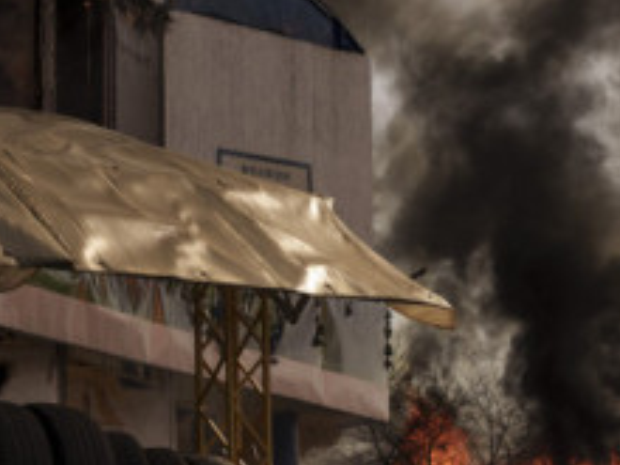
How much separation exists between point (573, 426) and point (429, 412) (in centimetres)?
345

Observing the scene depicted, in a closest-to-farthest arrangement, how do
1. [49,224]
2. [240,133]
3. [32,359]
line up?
[49,224] < [32,359] < [240,133]

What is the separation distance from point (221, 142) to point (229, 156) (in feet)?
0.65

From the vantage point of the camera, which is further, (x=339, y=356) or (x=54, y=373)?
(x=339, y=356)

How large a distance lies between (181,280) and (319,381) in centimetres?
1391

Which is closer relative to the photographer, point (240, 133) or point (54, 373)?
point (54, 373)

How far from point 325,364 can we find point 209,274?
46.2 feet

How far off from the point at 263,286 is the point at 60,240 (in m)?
1.44

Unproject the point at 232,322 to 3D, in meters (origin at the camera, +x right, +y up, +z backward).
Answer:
(-0.48, -0.56, -14.13)

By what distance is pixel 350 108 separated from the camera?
92.2 ft

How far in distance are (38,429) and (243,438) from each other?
115 inches

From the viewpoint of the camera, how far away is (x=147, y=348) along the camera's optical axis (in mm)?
20639

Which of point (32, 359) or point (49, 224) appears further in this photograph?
point (32, 359)

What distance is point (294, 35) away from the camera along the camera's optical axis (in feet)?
90.9

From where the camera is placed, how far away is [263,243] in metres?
13.1

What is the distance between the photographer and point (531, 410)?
171 ft

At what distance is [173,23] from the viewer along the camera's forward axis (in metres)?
24.5

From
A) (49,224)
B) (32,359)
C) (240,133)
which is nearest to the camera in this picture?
(49,224)

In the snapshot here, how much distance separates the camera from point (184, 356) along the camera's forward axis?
21.5 meters

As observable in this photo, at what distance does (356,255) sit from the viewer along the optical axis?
14.0 meters

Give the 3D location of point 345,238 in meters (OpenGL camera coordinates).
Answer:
(0.22, -0.04, -14.27)

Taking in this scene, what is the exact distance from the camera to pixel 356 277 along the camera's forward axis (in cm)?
1344

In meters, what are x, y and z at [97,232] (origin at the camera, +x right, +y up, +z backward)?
(-1.11, 0.00, -12.00)
